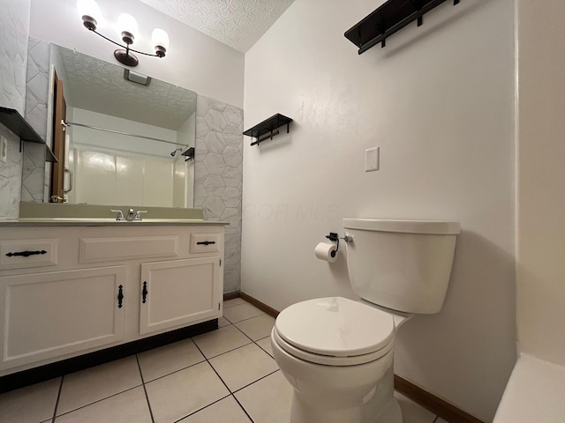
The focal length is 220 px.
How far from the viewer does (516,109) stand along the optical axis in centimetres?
64

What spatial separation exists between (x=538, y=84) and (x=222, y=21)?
82.6 inches

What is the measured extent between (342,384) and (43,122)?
2.04 meters

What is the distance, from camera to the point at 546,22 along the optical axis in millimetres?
592

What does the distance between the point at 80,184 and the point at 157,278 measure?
86 centimetres

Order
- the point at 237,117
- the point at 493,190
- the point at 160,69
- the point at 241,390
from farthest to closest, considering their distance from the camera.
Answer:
the point at 237,117 > the point at 160,69 > the point at 241,390 > the point at 493,190

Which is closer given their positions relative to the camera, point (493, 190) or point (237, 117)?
point (493, 190)

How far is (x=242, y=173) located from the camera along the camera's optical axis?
2176 mm

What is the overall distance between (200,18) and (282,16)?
2.20ft

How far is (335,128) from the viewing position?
1.33 metres

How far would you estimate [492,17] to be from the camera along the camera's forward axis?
81 centimetres

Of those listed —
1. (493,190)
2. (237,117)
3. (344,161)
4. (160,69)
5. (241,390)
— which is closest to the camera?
(493,190)

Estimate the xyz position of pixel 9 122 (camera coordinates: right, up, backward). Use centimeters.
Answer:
(-129, 42, -104)

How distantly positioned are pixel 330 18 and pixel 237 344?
83.3 inches

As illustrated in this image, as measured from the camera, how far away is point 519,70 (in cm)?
63

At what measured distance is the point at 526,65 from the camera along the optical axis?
617 millimetres

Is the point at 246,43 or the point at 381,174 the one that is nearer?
the point at 381,174

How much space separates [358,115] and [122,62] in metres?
1.74

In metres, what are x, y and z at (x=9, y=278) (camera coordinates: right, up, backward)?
(-1.14, -0.28, -0.92)

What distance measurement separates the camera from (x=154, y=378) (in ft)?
3.54

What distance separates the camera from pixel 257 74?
2.02 metres

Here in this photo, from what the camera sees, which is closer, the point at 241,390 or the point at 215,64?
the point at 241,390

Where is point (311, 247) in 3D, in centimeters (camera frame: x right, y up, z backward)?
(19, -24, -147)
